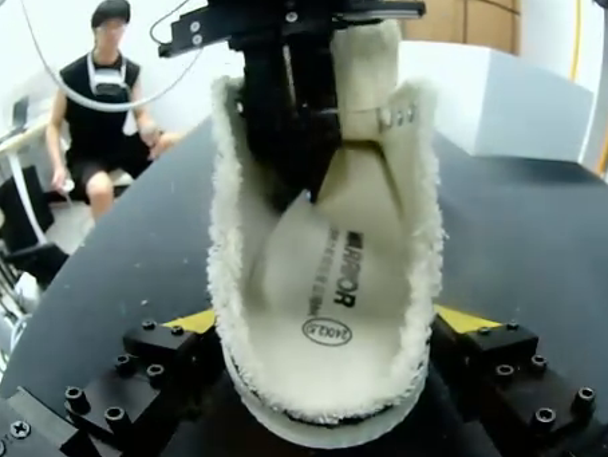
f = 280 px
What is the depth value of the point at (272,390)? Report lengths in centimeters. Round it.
7 cm
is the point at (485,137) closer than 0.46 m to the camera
Yep
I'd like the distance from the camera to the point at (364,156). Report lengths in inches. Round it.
6 in
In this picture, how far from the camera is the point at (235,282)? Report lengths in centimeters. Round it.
9 cm
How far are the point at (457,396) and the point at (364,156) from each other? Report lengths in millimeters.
118 mm
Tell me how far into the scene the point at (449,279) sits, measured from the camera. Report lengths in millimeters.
148 mm
